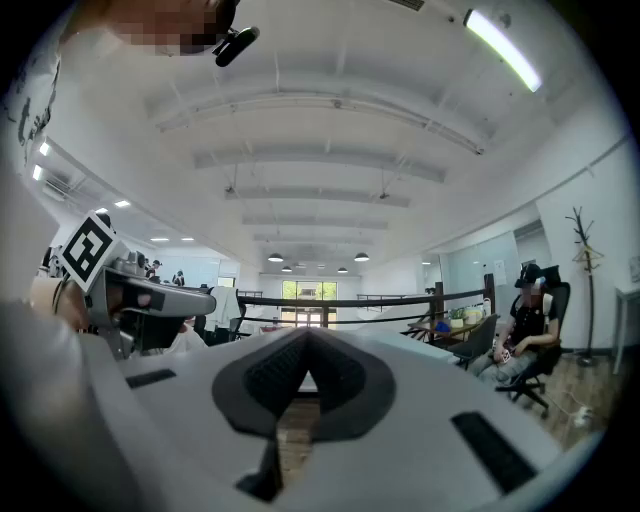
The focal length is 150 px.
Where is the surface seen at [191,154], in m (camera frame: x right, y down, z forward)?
(-2.582, -2.141, 2.296)

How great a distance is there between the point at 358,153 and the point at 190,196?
3.908 meters

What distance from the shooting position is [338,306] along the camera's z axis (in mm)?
1534

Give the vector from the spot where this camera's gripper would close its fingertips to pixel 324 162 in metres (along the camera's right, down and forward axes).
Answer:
(0.208, -1.891, 2.585)

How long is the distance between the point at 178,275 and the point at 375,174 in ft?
22.325

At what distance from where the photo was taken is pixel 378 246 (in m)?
6.462

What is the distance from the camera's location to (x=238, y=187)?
12.324ft

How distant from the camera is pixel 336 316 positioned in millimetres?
7466

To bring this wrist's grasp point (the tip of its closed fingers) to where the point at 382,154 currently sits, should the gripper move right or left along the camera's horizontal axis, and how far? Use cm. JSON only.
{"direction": "right", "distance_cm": 140.1}

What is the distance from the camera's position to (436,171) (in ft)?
9.021

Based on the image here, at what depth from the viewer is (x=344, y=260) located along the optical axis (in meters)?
7.671

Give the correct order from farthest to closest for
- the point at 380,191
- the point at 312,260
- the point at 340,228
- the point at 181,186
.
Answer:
1. the point at 312,260
2. the point at 340,228
3. the point at 380,191
4. the point at 181,186

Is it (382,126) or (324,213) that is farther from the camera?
(324,213)

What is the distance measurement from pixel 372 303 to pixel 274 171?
3470 millimetres

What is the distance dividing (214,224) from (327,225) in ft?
12.258

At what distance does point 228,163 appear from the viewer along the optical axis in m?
2.533

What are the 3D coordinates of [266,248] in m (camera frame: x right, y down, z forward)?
(-2.251, -0.355, 6.948)

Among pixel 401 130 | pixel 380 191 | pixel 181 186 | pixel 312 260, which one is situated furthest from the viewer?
pixel 312 260

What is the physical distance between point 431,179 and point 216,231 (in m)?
5.895

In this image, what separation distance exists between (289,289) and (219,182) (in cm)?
524.1

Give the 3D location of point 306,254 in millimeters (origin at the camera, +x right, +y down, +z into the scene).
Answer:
(-376, -73, 7265)

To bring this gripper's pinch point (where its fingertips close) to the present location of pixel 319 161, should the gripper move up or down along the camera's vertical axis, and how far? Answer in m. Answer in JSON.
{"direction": "up", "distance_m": 1.901}

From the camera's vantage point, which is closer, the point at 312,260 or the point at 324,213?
the point at 324,213

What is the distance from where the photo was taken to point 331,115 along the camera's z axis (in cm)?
190.9

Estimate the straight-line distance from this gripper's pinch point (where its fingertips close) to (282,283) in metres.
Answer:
7.201

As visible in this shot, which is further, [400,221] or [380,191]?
[400,221]

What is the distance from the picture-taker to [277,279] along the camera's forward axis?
277.51 inches
